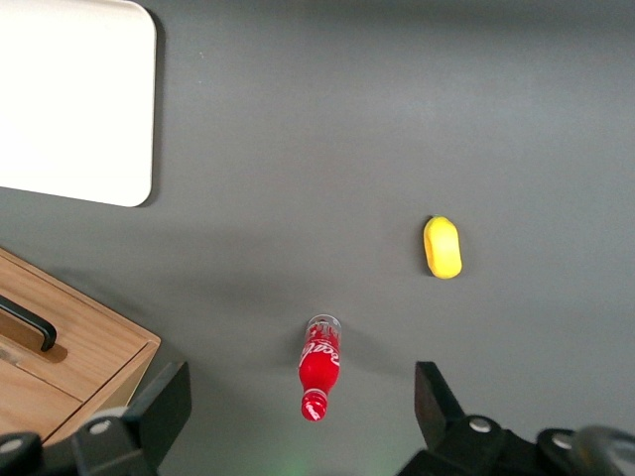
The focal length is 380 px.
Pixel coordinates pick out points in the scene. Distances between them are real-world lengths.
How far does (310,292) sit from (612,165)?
454mm

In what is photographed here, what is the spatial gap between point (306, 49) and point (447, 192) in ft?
0.884

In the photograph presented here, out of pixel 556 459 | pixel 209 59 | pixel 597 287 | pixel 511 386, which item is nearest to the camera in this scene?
pixel 556 459

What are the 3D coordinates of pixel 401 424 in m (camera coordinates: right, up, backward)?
(0.132, -0.311, -0.633)

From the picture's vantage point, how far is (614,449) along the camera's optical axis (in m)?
0.089

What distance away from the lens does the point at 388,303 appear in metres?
0.577

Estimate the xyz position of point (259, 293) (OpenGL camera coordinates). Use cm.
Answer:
(-9.5, -8.3, -58.2)

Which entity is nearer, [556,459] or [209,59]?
[556,459]

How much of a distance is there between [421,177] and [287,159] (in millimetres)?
186

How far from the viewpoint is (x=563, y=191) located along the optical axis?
1.718 feet

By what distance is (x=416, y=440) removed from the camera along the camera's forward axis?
640 mm

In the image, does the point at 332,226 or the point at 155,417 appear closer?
the point at 155,417

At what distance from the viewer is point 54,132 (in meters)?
0.529

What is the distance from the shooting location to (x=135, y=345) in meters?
0.565

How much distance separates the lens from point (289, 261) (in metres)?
0.567

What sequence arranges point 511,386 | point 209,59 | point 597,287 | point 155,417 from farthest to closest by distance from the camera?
point 511,386 → point 597,287 → point 209,59 → point 155,417

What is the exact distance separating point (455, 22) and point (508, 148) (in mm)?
175

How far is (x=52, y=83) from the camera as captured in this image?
512 mm

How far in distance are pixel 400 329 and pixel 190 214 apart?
0.358 meters

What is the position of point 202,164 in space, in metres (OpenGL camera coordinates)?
(-0.167, 0.104, -0.535)

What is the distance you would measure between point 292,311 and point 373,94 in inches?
13.15

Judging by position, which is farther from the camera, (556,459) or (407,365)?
(407,365)

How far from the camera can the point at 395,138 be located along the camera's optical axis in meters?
0.515
